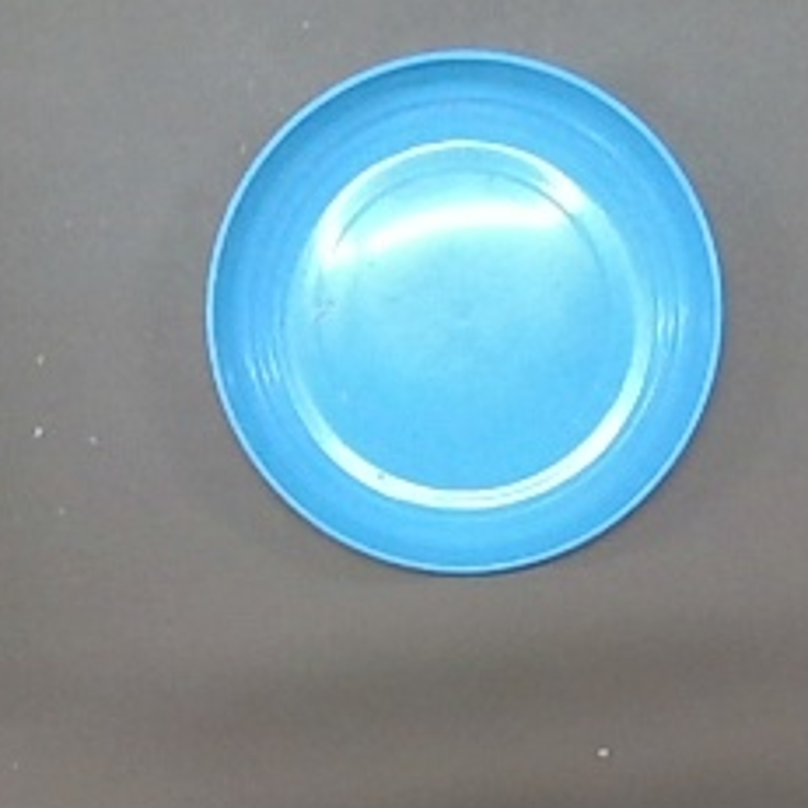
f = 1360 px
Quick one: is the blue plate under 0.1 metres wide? no
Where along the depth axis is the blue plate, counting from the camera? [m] around 0.54 metres
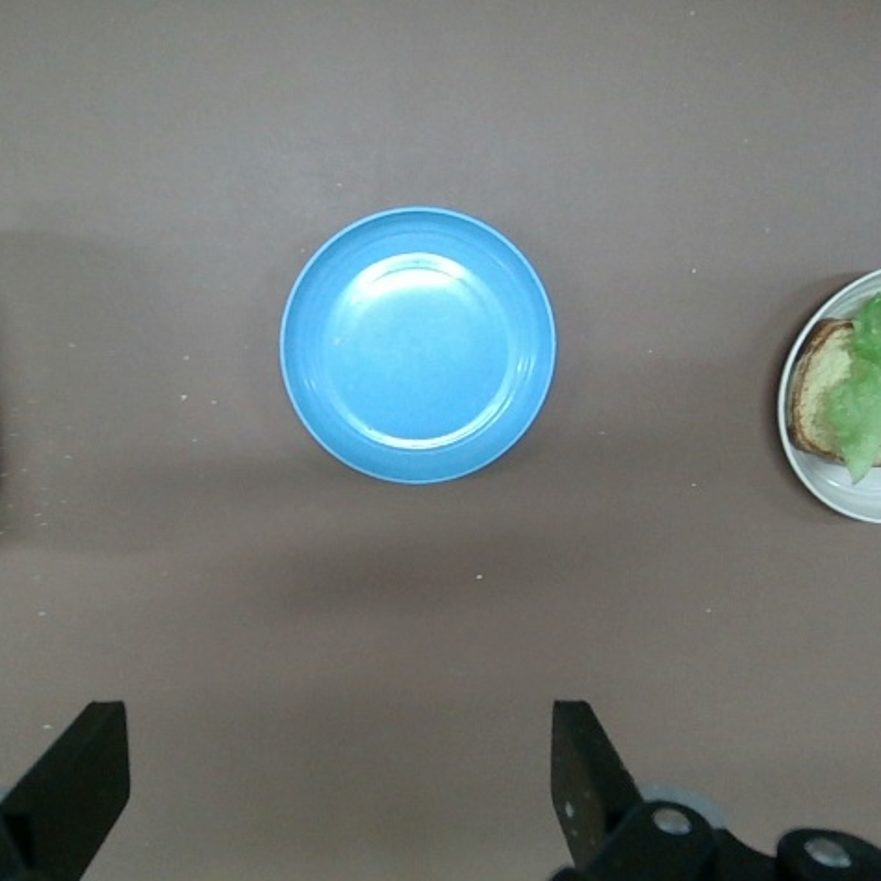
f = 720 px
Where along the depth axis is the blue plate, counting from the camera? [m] around 0.54 metres
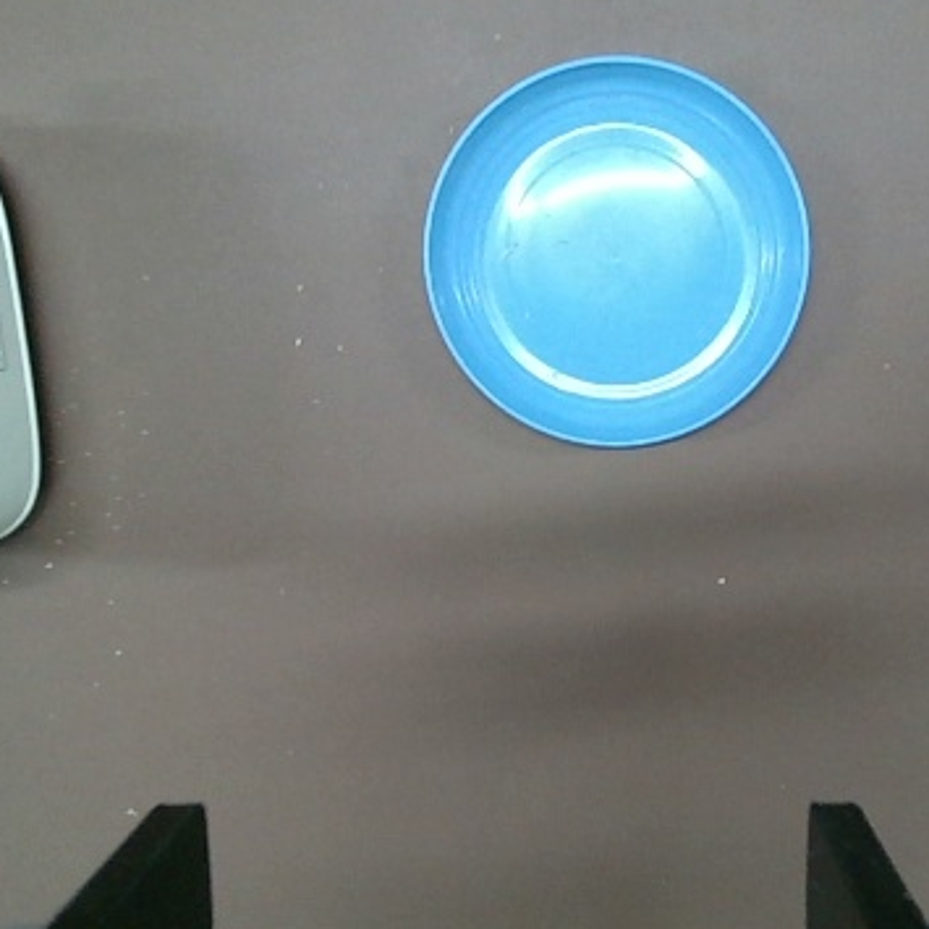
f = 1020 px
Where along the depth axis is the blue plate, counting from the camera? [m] around 0.54 metres
